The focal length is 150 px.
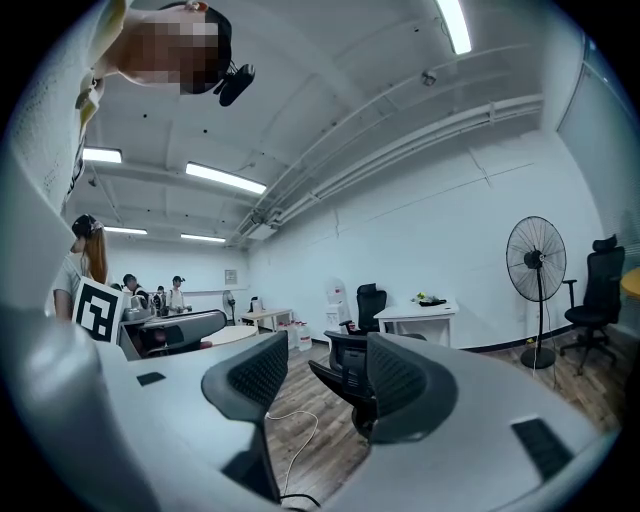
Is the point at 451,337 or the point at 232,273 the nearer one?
the point at 451,337

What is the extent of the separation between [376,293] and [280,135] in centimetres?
323.5

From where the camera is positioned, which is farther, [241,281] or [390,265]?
[241,281]

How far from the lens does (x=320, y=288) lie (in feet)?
10.404

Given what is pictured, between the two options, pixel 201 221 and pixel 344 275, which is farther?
pixel 201 221

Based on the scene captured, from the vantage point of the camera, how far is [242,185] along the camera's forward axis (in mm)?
2214

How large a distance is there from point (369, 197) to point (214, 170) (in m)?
2.575

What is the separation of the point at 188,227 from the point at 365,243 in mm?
5419

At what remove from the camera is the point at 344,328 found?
7.818ft

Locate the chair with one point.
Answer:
(342, 369)

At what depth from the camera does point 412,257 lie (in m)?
2.016

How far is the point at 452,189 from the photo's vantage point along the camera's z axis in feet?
5.441

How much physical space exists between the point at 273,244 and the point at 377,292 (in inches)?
140.11

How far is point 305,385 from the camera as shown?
1.623 meters

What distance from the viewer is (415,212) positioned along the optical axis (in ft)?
6.642

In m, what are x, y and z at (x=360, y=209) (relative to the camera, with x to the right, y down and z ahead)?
(0.721, -0.880, 2.689)

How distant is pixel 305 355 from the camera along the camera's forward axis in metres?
2.593

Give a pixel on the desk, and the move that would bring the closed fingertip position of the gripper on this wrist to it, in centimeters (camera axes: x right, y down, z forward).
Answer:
(420,313), offset (109.7, 56.9, 133.7)

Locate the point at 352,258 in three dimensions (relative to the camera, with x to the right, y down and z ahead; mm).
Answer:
(563, 26, 2716)
